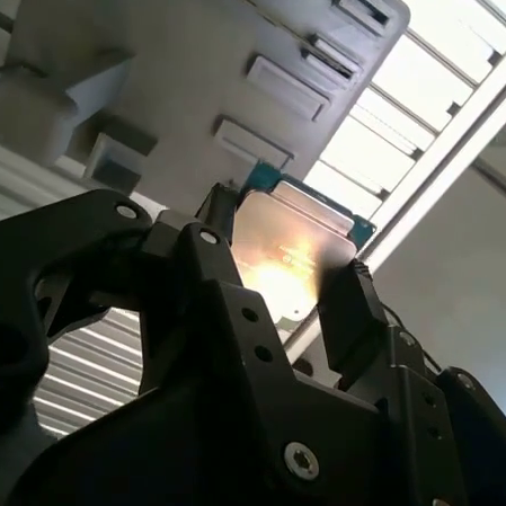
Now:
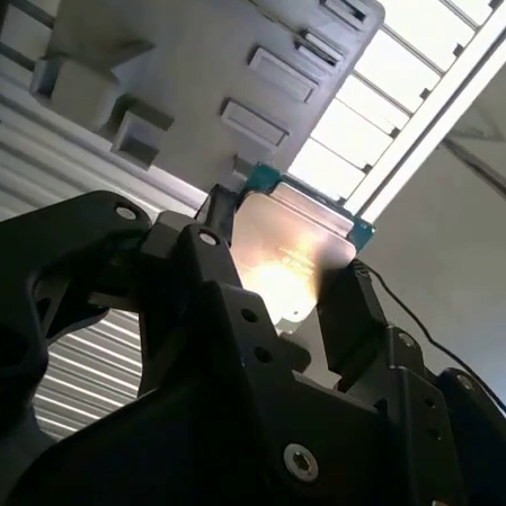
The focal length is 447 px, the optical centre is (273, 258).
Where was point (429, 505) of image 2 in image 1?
on the gripper
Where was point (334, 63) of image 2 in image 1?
[349, 75]
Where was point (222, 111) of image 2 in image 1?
[215, 130]
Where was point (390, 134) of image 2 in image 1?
[411, 156]
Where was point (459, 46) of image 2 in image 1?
[496, 54]
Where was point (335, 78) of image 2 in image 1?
[349, 92]
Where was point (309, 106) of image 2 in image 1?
[318, 125]
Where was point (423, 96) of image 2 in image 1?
[451, 112]
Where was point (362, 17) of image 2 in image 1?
[384, 20]
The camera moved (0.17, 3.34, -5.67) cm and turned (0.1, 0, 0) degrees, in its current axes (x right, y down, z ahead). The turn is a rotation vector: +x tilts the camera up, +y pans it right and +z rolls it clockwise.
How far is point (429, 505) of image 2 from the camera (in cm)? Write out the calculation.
Same point in image 1: it moves with the camera, so can't triangulate
Estimated depth ≈ 6.5 cm
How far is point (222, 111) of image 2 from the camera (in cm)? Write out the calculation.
Same point in image 1: (215, 130)
Lens distortion: small
Without the rotation = (215, 130) rotated by (-0.1, 0, 0) degrees = (215, 131)
Parallax in y = 131 - 111 = 20 px
Pixels from centre = 131 - 258 = -127 px
Depth = (focal length × move down - pixels from centre × move ahead) / parallax = (447 × 3.34 - (-127) × (-5.67)) / 20 = (1492.98 - 720.09) / 20 = 772.89 / 20 = 38.6 cm
